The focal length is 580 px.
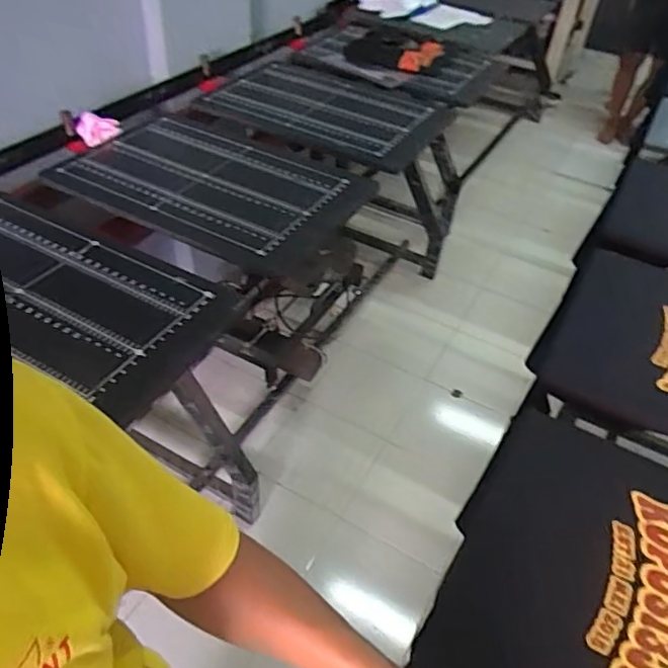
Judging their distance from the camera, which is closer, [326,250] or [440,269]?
[326,250]

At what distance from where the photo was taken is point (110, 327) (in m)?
0.887

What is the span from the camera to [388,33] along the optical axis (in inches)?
89.51

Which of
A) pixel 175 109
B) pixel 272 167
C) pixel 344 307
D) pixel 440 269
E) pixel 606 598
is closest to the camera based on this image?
pixel 606 598

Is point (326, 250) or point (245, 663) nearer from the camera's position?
point (245, 663)

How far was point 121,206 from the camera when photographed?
116.5 centimetres

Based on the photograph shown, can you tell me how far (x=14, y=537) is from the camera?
23.5 centimetres

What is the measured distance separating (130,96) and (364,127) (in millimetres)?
593

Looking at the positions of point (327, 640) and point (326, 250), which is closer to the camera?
point (327, 640)

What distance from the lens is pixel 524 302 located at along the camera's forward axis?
231.6 cm

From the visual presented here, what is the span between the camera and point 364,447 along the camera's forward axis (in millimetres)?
1747

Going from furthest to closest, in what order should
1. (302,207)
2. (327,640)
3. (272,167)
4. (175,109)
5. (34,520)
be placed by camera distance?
(175,109)
(272,167)
(302,207)
(327,640)
(34,520)

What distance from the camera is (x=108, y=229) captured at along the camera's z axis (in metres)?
1.163

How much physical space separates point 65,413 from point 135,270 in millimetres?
758

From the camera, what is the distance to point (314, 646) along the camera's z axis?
48.3 centimetres

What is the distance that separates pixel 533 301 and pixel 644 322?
1105 mm

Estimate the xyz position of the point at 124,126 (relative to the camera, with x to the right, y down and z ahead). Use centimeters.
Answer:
(-49.5, -49.3, 137.6)

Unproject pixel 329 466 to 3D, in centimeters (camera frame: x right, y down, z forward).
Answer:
(-1.3, 38.7, 170.2)

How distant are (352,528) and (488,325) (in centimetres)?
109.6

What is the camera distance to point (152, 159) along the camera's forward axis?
1.291 metres

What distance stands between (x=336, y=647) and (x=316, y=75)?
1.709m

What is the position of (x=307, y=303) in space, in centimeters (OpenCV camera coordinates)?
(-8.6, -9.9, 187.0)

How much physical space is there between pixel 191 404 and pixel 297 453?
48.2cm
